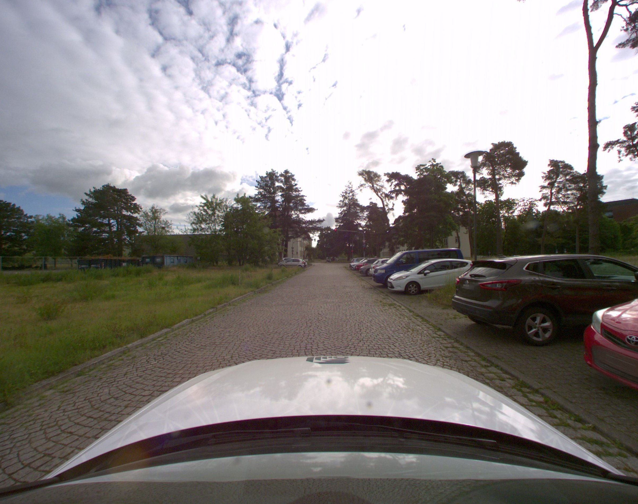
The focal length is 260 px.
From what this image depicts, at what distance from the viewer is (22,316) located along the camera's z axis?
7542 millimetres

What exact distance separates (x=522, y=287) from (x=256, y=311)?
6415mm

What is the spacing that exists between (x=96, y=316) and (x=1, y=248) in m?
92.4

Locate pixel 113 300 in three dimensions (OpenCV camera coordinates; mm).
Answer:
(-8040, 1858, 10240)

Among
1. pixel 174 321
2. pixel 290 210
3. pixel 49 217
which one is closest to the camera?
pixel 174 321

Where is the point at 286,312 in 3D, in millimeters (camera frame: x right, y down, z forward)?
(-899, 1699, 7281)

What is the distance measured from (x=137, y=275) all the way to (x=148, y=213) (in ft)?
176

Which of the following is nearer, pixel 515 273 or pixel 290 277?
pixel 515 273

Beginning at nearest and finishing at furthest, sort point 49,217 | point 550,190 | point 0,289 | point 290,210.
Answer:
point 0,289
point 290,210
point 550,190
point 49,217

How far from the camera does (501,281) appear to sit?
15.1 ft

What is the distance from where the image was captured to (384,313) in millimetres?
7044

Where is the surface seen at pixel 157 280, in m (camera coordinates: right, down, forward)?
(-8.73, 1.54, 14.11)

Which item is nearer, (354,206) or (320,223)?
(320,223)

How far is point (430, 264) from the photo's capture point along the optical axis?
11054 mm

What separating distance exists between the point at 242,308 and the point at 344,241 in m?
70.5

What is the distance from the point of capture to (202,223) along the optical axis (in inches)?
1367

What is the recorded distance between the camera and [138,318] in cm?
645

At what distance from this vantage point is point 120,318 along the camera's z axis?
689cm

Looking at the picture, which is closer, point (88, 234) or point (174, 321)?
point (174, 321)

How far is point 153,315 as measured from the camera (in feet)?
21.8

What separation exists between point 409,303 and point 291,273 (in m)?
16.7

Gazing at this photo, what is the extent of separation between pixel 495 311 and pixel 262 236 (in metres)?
33.9

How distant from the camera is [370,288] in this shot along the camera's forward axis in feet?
44.6
